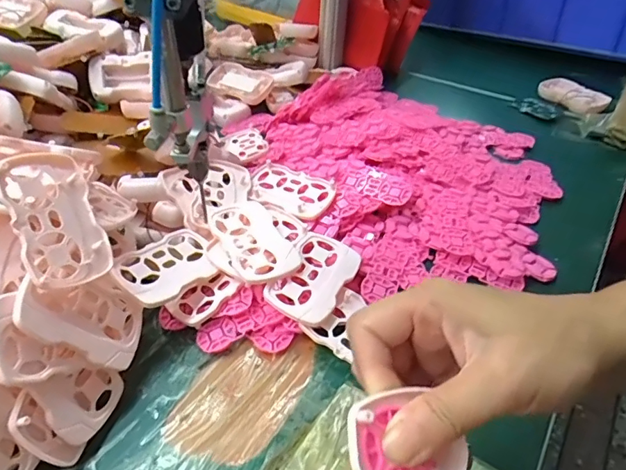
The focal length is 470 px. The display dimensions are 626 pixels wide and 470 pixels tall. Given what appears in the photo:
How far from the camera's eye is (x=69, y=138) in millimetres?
482

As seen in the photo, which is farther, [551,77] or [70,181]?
[551,77]

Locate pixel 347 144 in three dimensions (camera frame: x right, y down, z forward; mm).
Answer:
(37, -100, 521)

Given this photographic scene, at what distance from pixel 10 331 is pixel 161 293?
0.337 feet

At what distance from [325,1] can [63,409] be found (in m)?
0.60

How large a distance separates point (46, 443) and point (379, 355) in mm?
212

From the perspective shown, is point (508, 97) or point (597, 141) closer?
point (597, 141)

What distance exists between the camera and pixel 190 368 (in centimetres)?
34.8

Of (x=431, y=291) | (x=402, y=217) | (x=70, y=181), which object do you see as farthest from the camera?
(x=402, y=217)

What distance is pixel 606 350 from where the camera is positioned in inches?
7.86

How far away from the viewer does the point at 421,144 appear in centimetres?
54.5

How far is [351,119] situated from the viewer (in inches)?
22.73

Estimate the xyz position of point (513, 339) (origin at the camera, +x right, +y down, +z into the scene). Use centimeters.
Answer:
(8.0, 4.2, 19.2)

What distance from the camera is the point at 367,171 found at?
1.601 feet

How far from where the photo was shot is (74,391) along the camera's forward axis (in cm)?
29.3

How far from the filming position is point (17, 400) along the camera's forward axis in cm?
26.8

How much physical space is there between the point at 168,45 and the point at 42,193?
0.14m

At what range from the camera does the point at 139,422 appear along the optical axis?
1.031ft

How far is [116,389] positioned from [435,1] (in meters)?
0.85

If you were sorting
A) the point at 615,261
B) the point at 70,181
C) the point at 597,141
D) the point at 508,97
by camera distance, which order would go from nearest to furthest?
1. the point at 70,181
2. the point at 597,141
3. the point at 508,97
4. the point at 615,261

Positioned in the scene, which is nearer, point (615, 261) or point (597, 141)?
point (597, 141)

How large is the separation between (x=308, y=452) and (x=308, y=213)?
0.21 meters

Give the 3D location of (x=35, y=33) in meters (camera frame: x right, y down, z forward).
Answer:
(-0.324, -0.235, 0.533)
